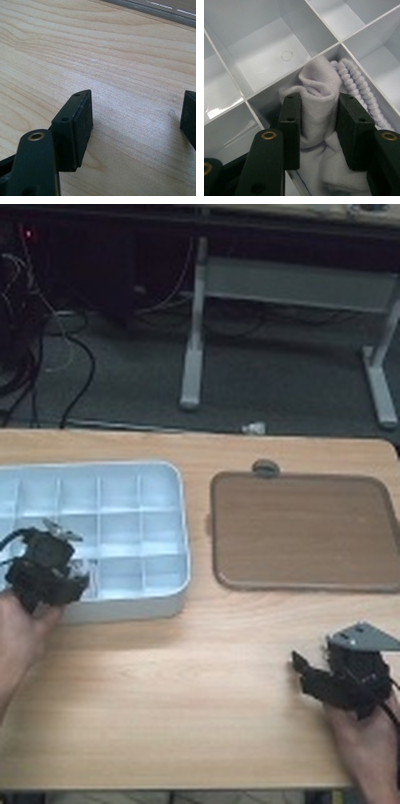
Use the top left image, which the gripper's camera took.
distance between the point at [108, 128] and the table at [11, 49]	4 inches
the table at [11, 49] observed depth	6 inches
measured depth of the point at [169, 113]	4 inches
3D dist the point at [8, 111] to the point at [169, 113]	4 inches
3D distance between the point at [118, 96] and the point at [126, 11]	4 inches
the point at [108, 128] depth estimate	4 inches
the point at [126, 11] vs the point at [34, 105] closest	the point at [34, 105]
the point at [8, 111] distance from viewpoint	5 inches
